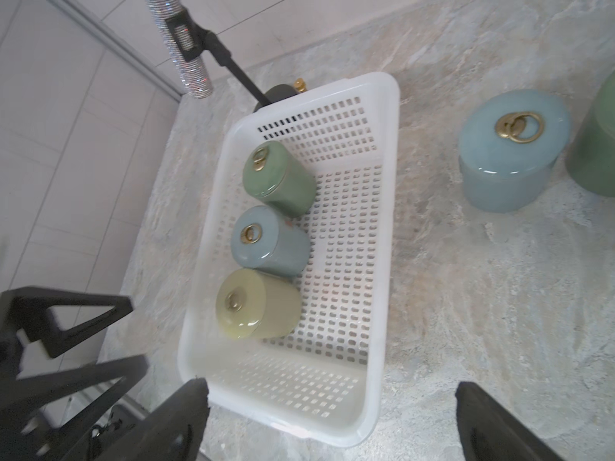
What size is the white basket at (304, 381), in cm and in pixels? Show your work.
Physical span ≈ 36.1 cm
Edges: (274, 426), (307, 91)
Span in pixels = √((307 − 274)² + (426 − 91)²) = 337 px
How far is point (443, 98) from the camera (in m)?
0.362
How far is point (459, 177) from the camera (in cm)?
32.7
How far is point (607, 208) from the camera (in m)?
0.252
